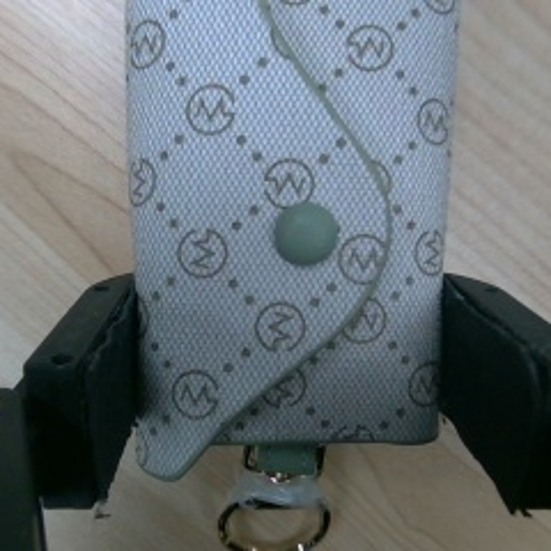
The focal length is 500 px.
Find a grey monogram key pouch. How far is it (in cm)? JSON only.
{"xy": [290, 216], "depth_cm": 7.5}
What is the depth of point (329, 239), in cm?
7.5
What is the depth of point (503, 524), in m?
0.131
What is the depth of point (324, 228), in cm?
7.4
